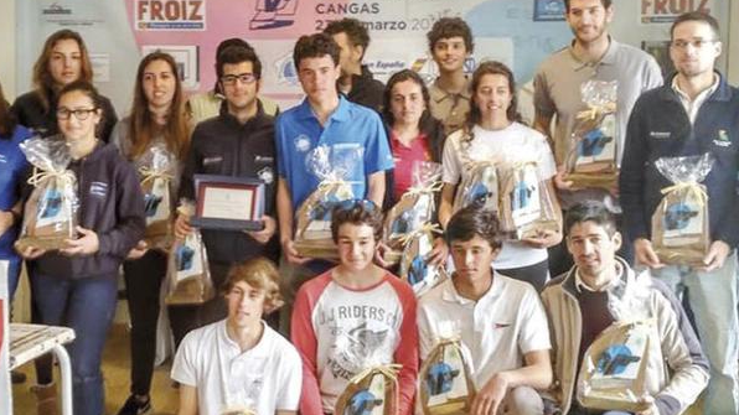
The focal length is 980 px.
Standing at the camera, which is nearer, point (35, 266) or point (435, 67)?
point (35, 266)

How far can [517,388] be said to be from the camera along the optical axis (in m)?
2.88

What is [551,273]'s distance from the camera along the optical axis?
12.5ft

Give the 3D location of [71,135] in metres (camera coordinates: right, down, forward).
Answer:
(-1.00, -0.24, 3.24)

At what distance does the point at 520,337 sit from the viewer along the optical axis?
2.94 meters

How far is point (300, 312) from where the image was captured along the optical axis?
3.01 m

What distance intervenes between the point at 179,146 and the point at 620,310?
5.56ft

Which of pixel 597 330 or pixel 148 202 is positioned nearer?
pixel 597 330

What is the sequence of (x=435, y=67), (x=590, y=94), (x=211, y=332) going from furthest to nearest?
(x=435, y=67)
(x=590, y=94)
(x=211, y=332)

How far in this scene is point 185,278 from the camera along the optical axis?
347 centimetres

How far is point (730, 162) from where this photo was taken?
10.6 ft

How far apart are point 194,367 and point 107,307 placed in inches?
22.6

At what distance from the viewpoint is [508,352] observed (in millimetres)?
2952

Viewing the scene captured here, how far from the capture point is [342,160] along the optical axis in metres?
3.27

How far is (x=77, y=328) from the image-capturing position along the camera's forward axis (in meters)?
3.20

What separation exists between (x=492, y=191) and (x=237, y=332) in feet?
3.25

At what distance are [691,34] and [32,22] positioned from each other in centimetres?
324

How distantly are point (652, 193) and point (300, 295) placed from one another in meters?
1.20

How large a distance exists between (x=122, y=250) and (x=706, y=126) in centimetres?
194

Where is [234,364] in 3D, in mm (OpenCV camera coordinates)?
(-389, 455, 2833)

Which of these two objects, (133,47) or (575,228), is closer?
(575,228)

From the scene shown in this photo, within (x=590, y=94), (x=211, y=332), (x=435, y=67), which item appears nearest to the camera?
(x=211, y=332)

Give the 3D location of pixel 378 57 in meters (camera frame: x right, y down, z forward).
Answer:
(0.05, -0.76, 4.97)
